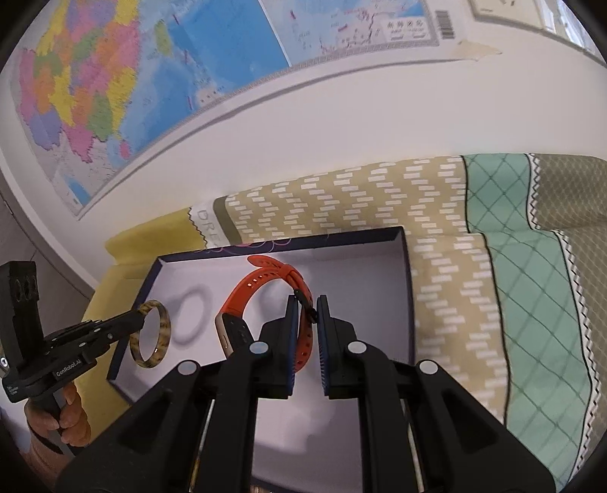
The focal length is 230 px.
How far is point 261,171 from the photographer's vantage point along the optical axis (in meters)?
0.258

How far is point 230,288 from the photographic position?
0.222 meters

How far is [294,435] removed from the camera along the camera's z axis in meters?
0.118

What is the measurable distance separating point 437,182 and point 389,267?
0.325 ft

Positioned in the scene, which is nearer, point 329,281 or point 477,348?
point 477,348

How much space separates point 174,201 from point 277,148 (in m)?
0.202

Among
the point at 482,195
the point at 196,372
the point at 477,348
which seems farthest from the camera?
the point at 482,195

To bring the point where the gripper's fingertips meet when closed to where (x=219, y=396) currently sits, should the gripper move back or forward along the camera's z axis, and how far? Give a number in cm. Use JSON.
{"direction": "back", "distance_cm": 7.8}

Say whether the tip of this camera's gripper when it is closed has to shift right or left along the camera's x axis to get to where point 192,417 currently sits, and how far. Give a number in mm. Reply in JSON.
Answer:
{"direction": "left", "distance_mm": 34}

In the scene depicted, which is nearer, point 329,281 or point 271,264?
point 271,264

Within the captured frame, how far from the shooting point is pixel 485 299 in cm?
12.9

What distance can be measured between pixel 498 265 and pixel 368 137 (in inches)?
6.46

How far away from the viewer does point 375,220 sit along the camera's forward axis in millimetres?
238

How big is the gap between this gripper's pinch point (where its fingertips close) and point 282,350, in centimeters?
5.2

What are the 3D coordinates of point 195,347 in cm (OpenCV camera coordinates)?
(-10.7, 10.1, 19.2)

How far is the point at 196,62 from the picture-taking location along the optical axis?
0.529 feet

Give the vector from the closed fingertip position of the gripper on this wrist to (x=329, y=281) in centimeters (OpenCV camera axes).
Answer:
(1.8, -0.5, 5.9)

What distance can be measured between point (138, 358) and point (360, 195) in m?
0.261

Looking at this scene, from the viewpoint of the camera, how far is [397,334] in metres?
0.142

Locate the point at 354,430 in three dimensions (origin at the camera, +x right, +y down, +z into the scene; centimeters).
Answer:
(3.1, 11.7, 10.9)

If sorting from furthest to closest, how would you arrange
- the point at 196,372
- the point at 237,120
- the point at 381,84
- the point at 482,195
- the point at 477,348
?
the point at 237,120 → the point at 482,195 → the point at 381,84 → the point at 477,348 → the point at 196,372

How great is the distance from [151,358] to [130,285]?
281mm

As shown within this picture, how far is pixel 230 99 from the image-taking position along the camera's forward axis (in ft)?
0.639

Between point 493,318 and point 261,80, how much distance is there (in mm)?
274

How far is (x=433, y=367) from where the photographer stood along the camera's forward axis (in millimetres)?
61

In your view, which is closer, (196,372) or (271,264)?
(196,372)

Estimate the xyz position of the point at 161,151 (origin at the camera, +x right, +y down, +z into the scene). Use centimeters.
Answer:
(-19.6, -12.6, 25.5)
